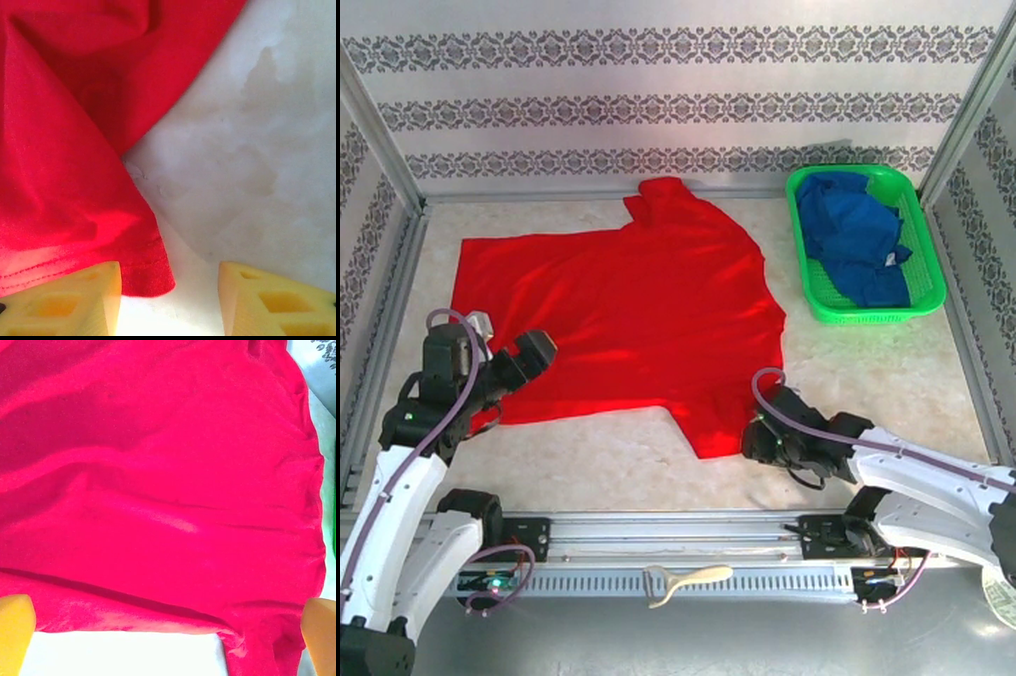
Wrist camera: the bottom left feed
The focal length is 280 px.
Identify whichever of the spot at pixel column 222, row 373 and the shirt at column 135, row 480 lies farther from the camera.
The spot at pixel column 222, row 373.
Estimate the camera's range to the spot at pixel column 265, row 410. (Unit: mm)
~458 millimeters.
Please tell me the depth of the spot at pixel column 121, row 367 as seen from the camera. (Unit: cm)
~30.0 centimeters.
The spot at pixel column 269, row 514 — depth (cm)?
~42.4 centimeters.
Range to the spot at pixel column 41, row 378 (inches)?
~9.6 inches.
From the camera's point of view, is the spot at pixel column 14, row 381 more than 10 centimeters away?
Yes.
